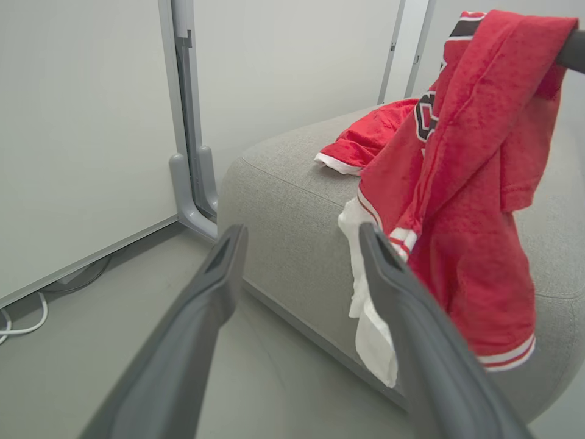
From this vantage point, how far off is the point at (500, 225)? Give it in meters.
Close to 0.187 metres.

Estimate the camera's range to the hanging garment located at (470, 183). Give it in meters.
0.189 metres.

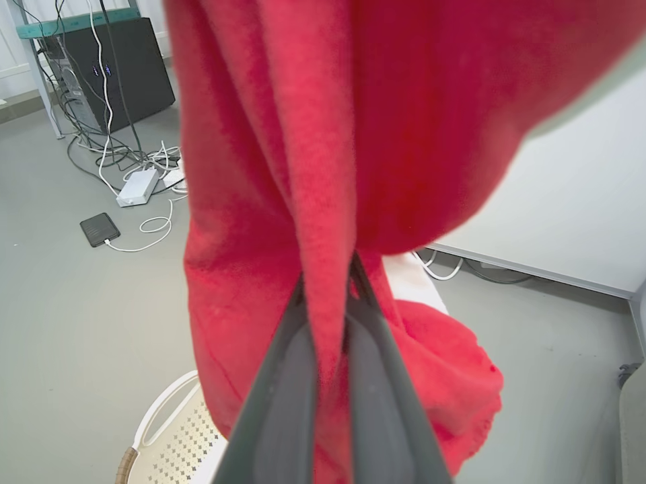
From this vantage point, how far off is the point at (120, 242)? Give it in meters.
Close to 0.975 metres.

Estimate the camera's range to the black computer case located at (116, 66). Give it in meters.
1.592 metres.

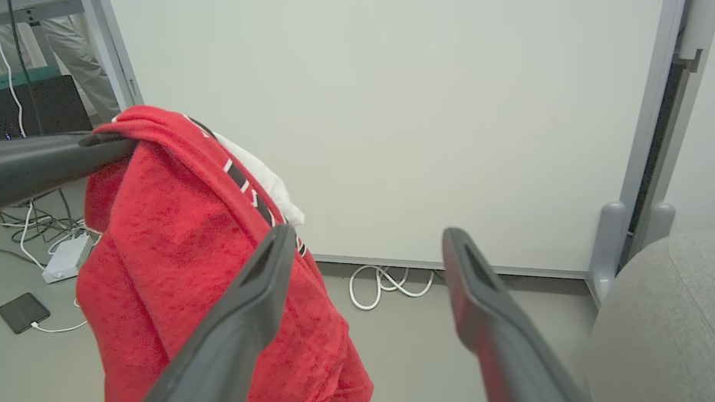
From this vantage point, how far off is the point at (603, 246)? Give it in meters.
Close to 0.699 metres.

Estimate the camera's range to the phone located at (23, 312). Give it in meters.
0.955 metres.

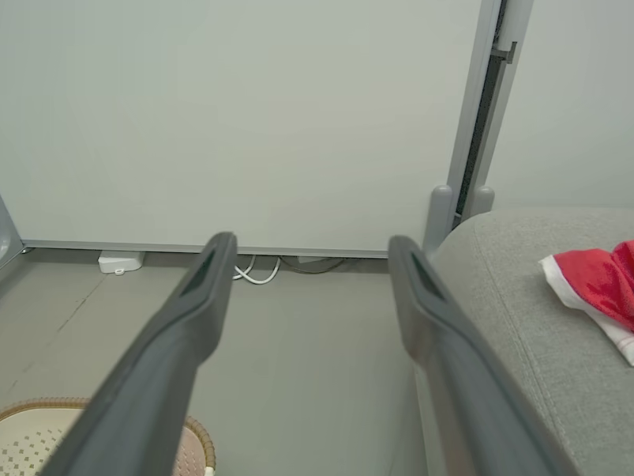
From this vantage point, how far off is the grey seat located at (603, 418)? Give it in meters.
Close to 0.239 metres.

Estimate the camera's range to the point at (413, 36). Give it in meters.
0.600 metres.

